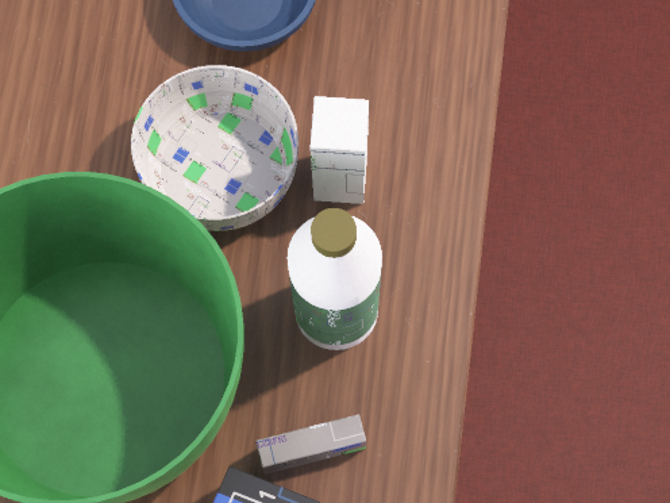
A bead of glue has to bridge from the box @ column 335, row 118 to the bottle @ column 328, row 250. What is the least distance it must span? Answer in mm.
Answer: 57
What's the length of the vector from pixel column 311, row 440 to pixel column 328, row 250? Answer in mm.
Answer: 178
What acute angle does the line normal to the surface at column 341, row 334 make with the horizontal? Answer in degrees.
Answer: 0
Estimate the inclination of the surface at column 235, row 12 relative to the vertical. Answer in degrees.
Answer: 90
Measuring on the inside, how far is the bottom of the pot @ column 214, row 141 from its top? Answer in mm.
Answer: 53
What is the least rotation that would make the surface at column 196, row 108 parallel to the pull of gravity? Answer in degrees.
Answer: 28
